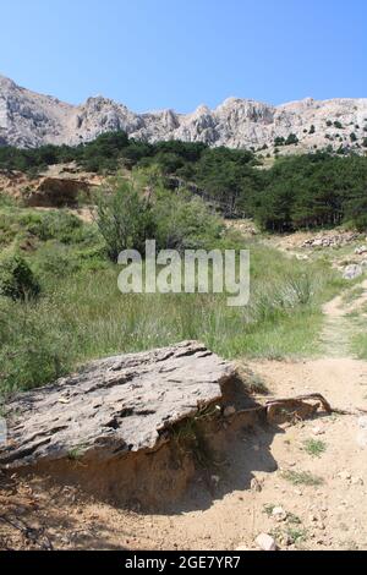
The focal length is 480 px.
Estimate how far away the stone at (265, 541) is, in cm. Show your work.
Edge pixels: (254, 541), (275, 541)
Actual span ≈ 11.2 cm
Span in pixels = 275 - 254 = 21 px
Distance from the camera = focal length * actual span / span in pixels = 480 * 11.2 / 21 = 256.0 cm
